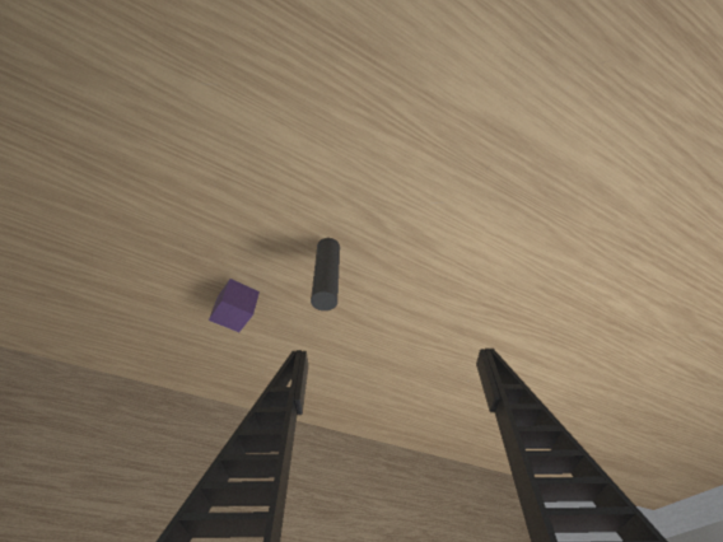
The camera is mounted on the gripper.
Q: How distant is the block at pixel (234, 305) from the cylinder at pixel (326, 275)?
1. 0.8 inches 2. 1.8 inches 3. 3.9 inches 4. 0.4 inches
A: 3.
Q: How distant is the spot at pixel (444, 373) from the spot at pixel (265, 289)?
1. 9.1 inches 2. 13.3 inches 3. 6.3 inches 4. 19.3 inches
A: 1.
Q: How distant is the spot at pixel (259, 219) from the spot at pixel (479, 69)?
1. 7.6 inches 2. 13.7 inches 3. 4.2 inches
A: 1.
Q: How distant is the spot at pixel (313, 82) from the spot at pixel (568, 1)?
1. 3.3 inches 2. 6.1 inches
A: 2.
